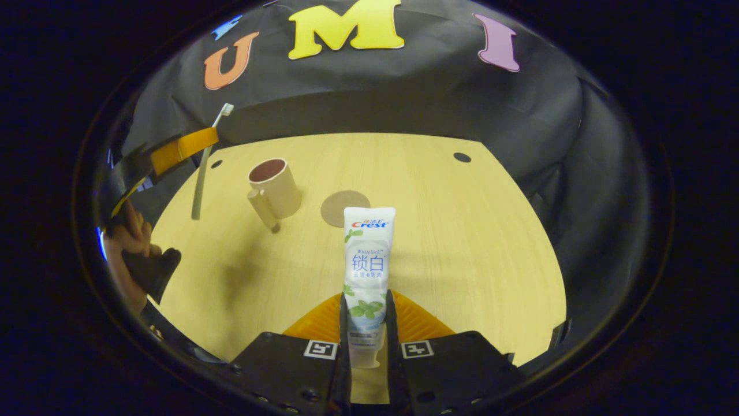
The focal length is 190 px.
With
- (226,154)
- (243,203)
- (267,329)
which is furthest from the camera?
(226,154)

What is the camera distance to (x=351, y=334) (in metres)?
0.11

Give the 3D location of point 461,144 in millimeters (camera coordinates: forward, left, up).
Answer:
(518, -300, 259)

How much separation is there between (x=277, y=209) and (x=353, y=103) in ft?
1.39

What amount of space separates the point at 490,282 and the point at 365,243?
0.22m

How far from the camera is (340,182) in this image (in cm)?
38.1

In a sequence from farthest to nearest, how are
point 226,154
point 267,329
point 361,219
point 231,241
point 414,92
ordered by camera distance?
point 226,154 → point 414,92 → point 231,241 → point 267,329 → point 361,219

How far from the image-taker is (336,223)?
306 millimetres

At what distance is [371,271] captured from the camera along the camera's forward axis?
0.13 meters

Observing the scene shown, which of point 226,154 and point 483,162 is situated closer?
point 483,162

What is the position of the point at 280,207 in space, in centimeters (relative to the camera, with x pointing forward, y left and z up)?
(30.0, 16.2, 1.1)

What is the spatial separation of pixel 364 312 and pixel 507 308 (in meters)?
0.24

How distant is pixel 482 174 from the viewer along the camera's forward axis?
40.3 centimetres

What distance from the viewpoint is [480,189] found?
0.36m

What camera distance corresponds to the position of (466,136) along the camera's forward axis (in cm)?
53.1

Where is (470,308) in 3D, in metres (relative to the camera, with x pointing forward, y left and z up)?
(0.197, -0.140, -0.153)

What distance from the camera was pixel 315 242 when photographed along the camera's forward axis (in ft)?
0.93

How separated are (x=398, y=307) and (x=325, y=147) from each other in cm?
50.5

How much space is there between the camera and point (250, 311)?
0.638ft

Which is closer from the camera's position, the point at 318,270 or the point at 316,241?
the point at 318,270

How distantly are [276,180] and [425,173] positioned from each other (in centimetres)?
31.3

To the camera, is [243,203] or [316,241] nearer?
[316,241]
